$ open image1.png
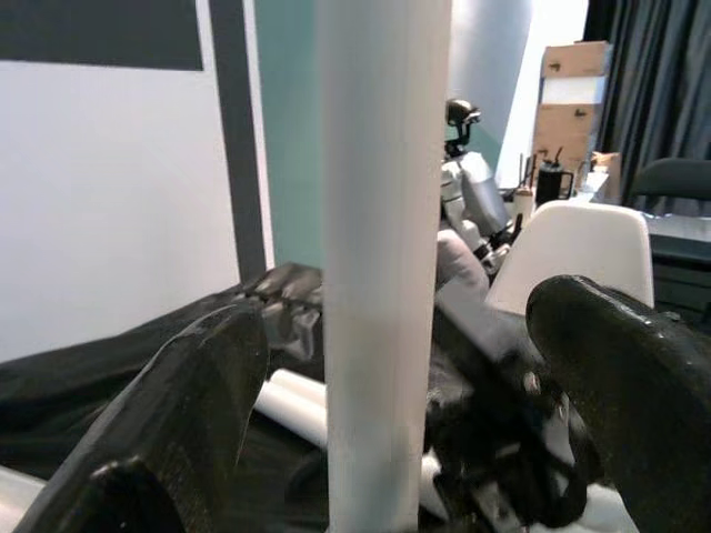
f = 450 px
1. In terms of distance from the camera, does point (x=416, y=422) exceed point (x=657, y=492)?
yes
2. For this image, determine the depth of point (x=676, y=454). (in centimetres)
6.4cm
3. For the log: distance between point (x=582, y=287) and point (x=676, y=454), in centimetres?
3.4cm
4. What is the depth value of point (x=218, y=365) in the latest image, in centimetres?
7.5cm
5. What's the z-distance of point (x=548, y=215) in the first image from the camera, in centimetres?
89.1cm
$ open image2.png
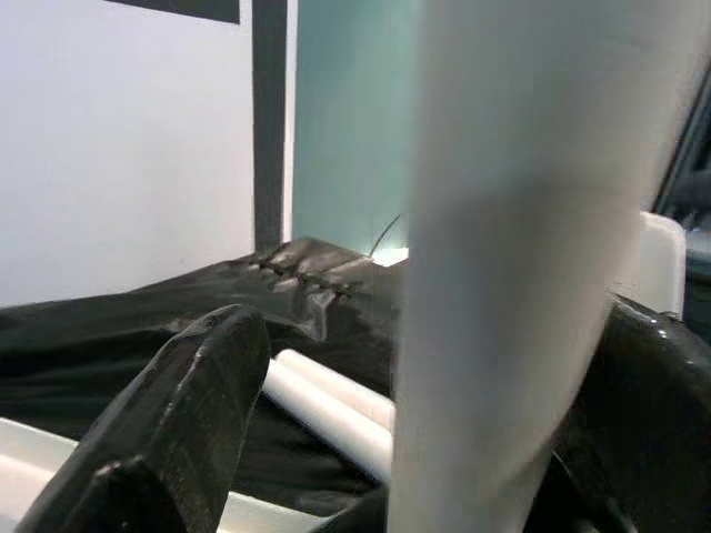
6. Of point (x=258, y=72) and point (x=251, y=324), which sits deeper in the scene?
point (x=258, y=72)
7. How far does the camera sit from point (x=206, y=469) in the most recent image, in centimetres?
6.7cm
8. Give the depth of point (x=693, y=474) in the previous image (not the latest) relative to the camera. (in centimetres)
6.1cm
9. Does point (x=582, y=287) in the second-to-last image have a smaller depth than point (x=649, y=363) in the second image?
no
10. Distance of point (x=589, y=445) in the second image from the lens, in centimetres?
7.3cm
